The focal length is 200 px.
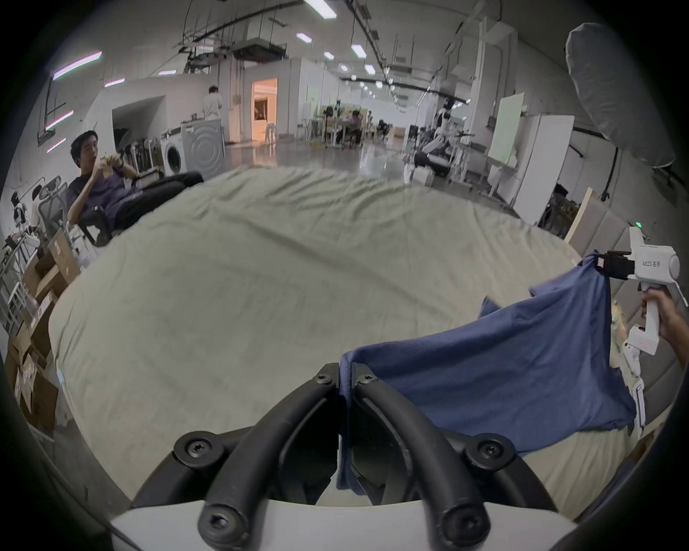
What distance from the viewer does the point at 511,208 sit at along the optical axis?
2.574m

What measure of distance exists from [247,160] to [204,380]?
14.666ft

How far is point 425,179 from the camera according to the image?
2.630 meters

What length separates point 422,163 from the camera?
3.188 m

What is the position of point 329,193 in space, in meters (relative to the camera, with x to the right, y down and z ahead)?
(-0.048, -0.264, 0.616)

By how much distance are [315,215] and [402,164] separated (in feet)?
13.365

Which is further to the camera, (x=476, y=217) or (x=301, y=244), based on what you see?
(x=476, y=217)

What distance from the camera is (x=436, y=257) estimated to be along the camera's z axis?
408mm

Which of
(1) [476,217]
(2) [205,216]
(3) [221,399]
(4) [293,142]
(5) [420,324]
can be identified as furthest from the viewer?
(4) [293,142]

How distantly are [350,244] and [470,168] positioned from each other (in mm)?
5490

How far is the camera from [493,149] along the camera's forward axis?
2.771 meters

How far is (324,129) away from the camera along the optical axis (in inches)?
184.69

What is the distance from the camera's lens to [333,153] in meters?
3.922

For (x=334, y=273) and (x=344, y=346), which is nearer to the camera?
(x=344, y=346)

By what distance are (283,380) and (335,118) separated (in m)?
6.133

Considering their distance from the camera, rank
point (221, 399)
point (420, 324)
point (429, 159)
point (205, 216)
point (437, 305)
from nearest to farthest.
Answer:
point (221, 399), point (420, 324), point (437, 305), point (205, 216), point (429, 159)

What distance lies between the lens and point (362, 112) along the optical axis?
14.842 ft

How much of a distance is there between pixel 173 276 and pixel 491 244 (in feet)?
2.573

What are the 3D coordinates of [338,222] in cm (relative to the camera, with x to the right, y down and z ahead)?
(-1.6, -12.9, 47.4)

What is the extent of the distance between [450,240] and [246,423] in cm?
54.3

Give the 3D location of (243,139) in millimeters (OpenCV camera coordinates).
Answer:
(-3430, -4614, 5338)

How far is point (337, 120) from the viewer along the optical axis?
172.08 inches
